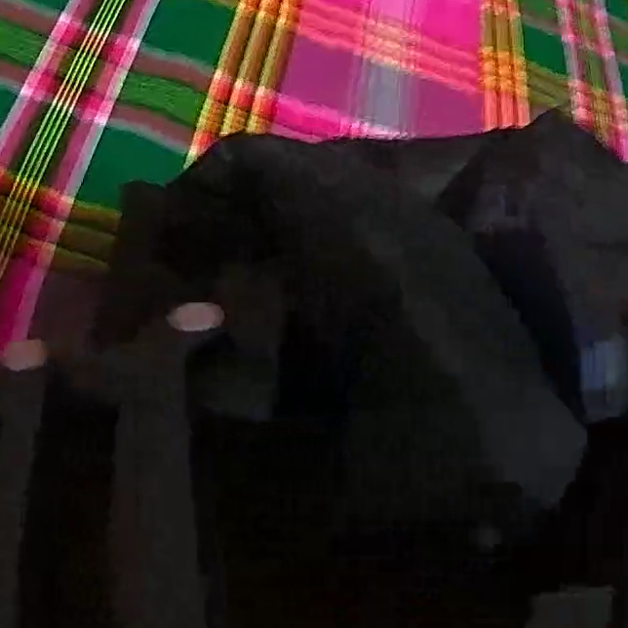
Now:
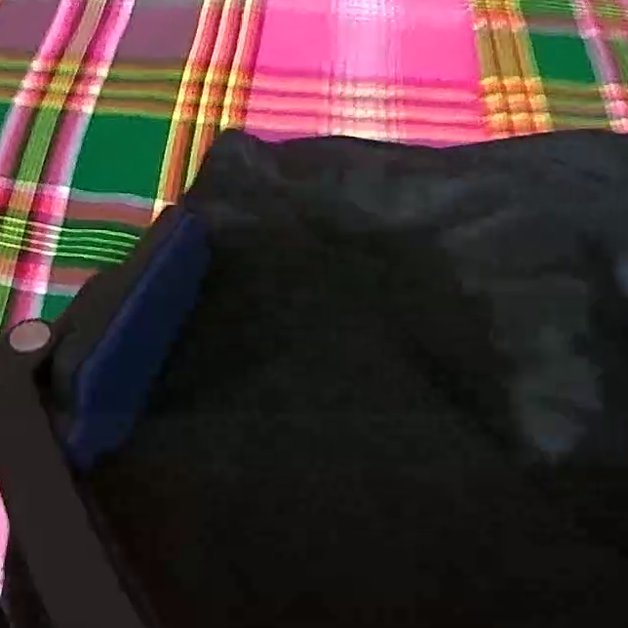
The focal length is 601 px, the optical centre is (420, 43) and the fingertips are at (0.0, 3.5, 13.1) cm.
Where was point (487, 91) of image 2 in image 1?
[484, 57]
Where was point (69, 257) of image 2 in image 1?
[132, 100]
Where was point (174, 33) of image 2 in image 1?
out of view
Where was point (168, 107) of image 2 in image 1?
out of view
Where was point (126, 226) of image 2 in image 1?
[188, 85]
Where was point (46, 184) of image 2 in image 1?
[118, 34]
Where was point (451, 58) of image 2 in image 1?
[460, 25]
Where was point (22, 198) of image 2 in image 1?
[94, 41]
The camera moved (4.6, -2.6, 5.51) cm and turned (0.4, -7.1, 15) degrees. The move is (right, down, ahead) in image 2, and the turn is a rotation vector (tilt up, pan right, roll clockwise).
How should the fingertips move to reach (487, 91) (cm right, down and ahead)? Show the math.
Same point in image 1: (484, 57)
Lens distortion: small
With the camera's turn undone = (484, 57) rotated by (-0.4, 7.1, -15) degrees = (562, 34)
Shift in x = 562 - 487 = 75 px
Pixels from centre = 562 - 420 = 142 px
Depth = (focal length · move right - pixels from centre · move ahead) / shift = (601 · 4.6 - 142 · 5.51) / 75 = (2764.6 - 782.42) / 75 = 1982.18 / 75 = 26.4 cm
Right of the camera = (x - centre x) · depth / focal length = (487 - 420) · 26.4 / 601 = 2.9 cm
Down from the camera = (y - centre y) · depth / focal length = (91 - 43) · 26.4 / 601 = 2.1 cm
Offset = (right, down, depth) - fingertips = (2.9, 2.1, 26.4) - (0.0, 3.5, 13.1) = (2.9, -1.4, 13.3) cm
Between the fingers? no
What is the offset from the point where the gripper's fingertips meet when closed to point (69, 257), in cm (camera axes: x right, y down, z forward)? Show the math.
Same point in image 1: (132, 100)
Lens distortion: too large to triangulate
Depth by eye ≈ 17.4 cm
Right of the camera ≈ -12.3 cm
Down from the camera ≈ 7.5 cm
Offset = (right, down, depth) - fingertips = (-12.3, 7.5, 17.4) - (0.0, 3.5, 13.1) = (-12.3, 4.0, 4.3) cm
Between the fingers? no
